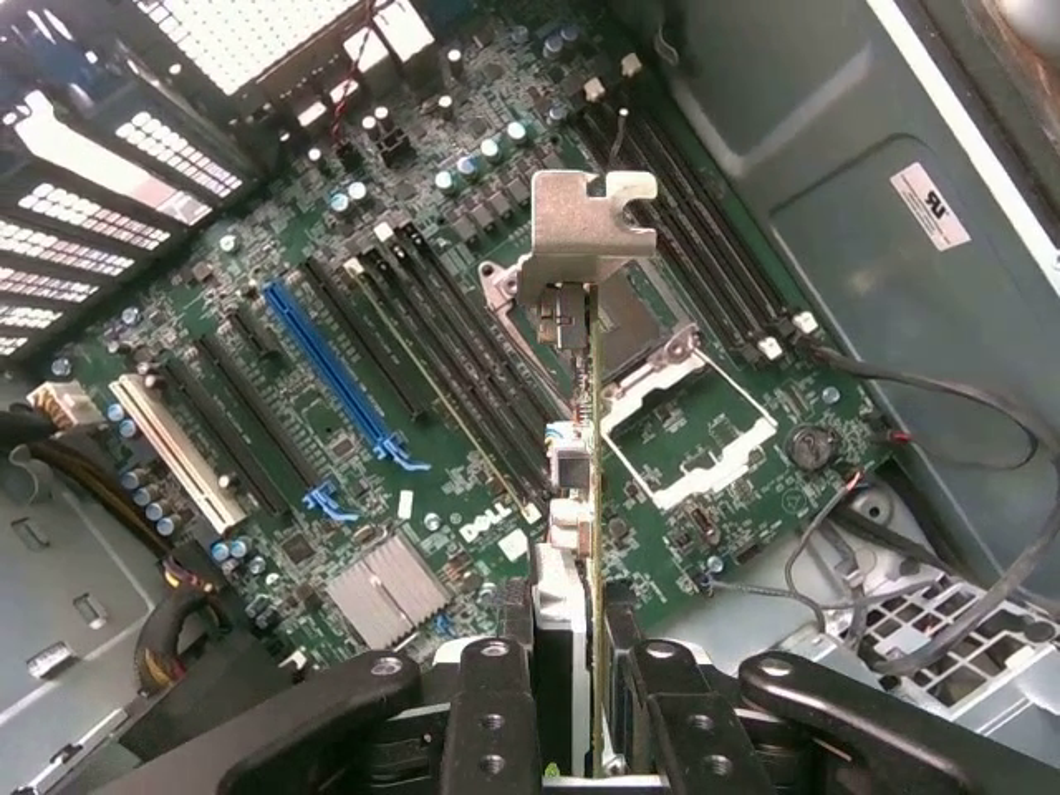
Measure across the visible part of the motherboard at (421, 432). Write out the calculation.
Real span ≈ 30.8 cm
Edge pixels: (229, 578), (733, 196)
Span in the image = √((733 − 229)² + (578 − 196)²) = 632 px
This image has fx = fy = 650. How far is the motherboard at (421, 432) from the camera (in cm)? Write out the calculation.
Depth = focal length × real span / span in the image = 650 × 30.8 / 632 = 31.7 cm
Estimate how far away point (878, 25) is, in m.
0.169
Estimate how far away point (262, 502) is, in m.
0.307
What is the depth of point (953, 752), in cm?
8.1
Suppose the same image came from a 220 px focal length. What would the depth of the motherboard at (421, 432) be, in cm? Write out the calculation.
Depth = focal length × real span / span in the image = 220 × 30.8 / 632 = 10.7 cm
